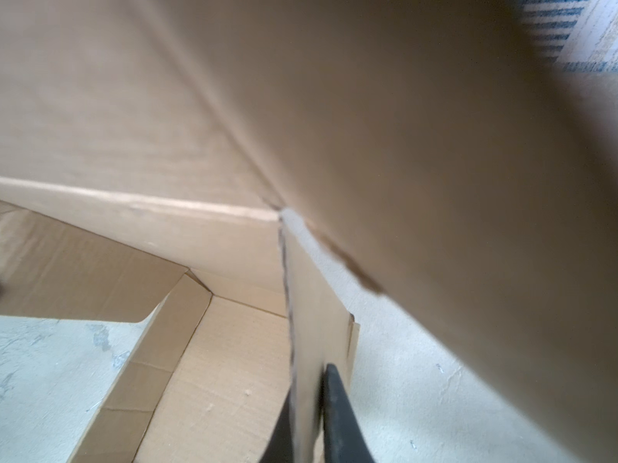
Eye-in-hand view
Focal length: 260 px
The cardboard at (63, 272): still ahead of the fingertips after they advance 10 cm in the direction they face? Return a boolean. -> False
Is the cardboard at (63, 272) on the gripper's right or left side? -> The cardboard at (63, 272)? left.
